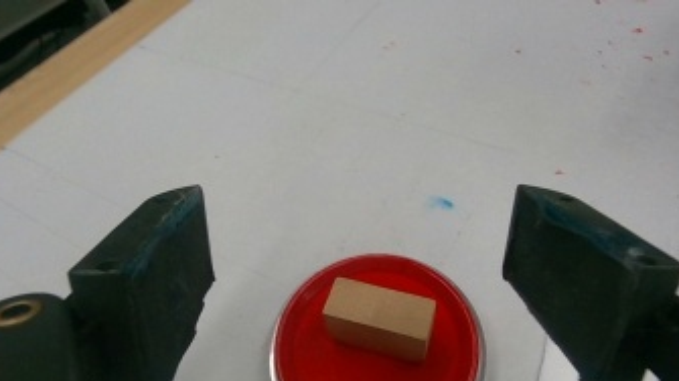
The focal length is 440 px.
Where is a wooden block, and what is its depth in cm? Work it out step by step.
Pixel: (380, 319)
Edges: (324, 306), (431, 332)
Size in the image = √((431 - 324)² + (332 - 306)²) = 110 px
Real size ≈ 3.6 cm
Depth = focal length · real size / size in the image = 440 · 3.6 / 110 = 14.4 cm
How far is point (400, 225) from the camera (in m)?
0.208
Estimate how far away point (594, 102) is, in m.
0.238
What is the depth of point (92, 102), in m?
0.299
